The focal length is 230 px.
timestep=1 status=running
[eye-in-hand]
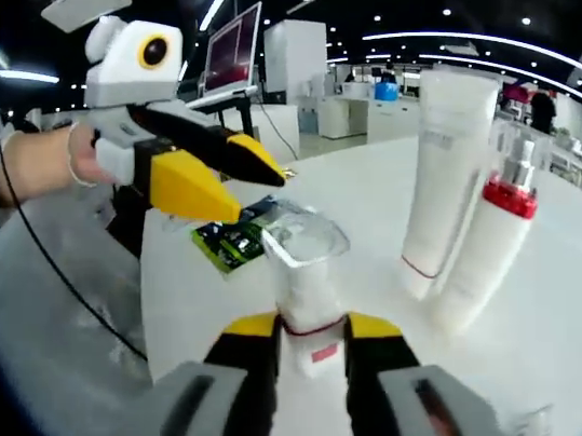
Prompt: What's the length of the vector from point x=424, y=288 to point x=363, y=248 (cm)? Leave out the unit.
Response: 9.2

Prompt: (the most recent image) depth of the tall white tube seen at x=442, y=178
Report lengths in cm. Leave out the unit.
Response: 12.4

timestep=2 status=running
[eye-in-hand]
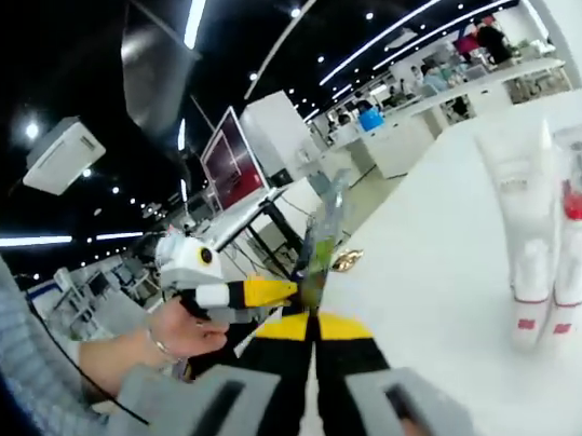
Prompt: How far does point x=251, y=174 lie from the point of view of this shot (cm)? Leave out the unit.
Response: 55.9

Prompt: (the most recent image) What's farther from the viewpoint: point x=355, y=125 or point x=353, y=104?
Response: point x=353, y=104

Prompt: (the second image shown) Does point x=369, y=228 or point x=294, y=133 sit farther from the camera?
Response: point x=294, y=133

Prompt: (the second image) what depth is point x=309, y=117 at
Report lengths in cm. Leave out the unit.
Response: 525.7

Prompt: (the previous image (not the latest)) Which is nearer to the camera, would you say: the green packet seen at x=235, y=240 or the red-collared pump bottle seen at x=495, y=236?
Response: red-collared pump bottle

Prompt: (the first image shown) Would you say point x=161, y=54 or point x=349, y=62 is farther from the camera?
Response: point x=349, y=62

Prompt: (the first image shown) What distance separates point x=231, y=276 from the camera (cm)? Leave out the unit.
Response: 23.2

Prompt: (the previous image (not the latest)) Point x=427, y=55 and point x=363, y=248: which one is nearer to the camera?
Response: point x=363, y=248

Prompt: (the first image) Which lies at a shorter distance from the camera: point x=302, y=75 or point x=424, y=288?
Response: point x=424, y=288

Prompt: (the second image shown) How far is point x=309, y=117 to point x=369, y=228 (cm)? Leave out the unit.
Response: 539.8

